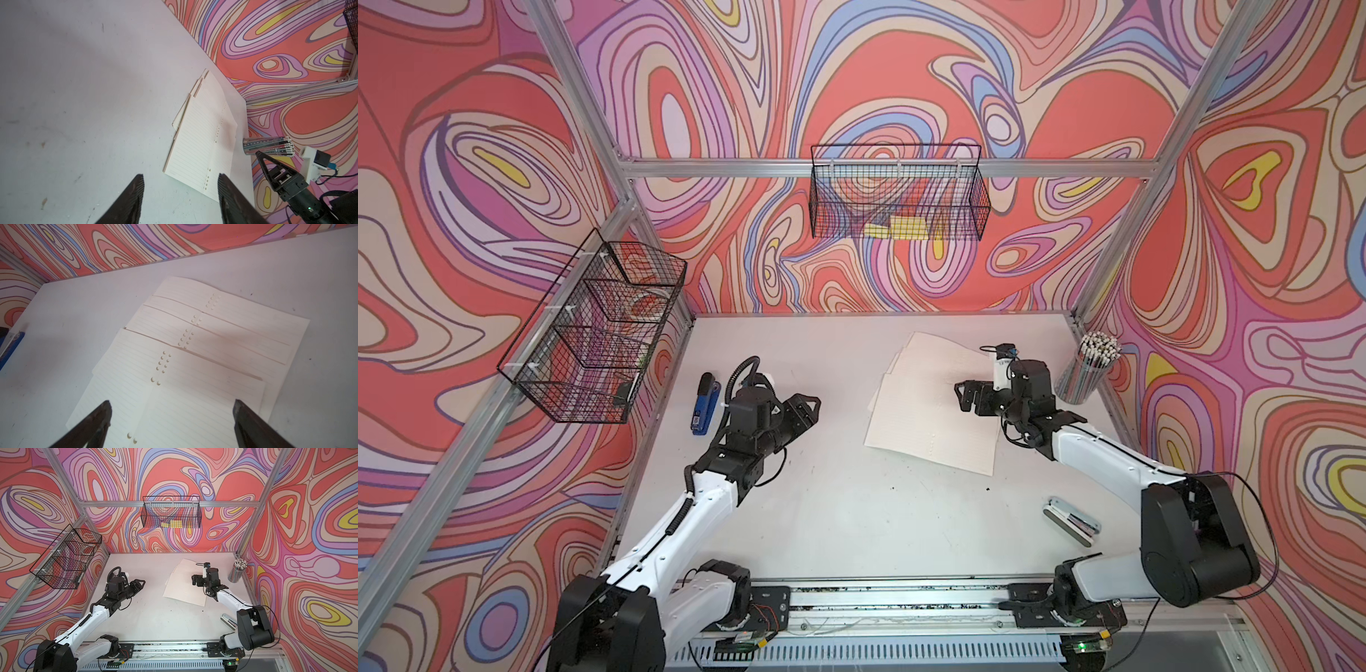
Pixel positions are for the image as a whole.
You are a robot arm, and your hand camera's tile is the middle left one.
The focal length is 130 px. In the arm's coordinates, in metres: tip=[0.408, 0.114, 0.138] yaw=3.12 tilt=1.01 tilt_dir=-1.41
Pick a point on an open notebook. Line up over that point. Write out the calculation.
Open notebook: pixel (232, 344)
Where the gripper would land: (194, 410)
Gap right in the image ≈ 0.073 m
Gap up in the image ≈ 0.095 m
Image right, in the arm's axes = (cos(yaw), sin(yaw)) = (cos(3.12), sin(3.12)) = (-1.000, 0.022)
Image up, in the arm's axes = (-sin(yaw), cos(yaw)) = (-0.022, -1.000)
Move = gap right * image right + gap up * image up = 0.073 * (-1.000, 0.022) + 0.095 * (-0.022, -1.000) = (-0.075, -0.093) m
New position = tip + move = (0.408, 0.114) + (-0.075, -0.093) = (0.333, 0.021) m
Length of the move = sqrt((-0.075)^2 + (-0.093)^2) = 0.119 m
Lined up to begin with (within 0.02 m)? 0.119 >= 0.02, so no
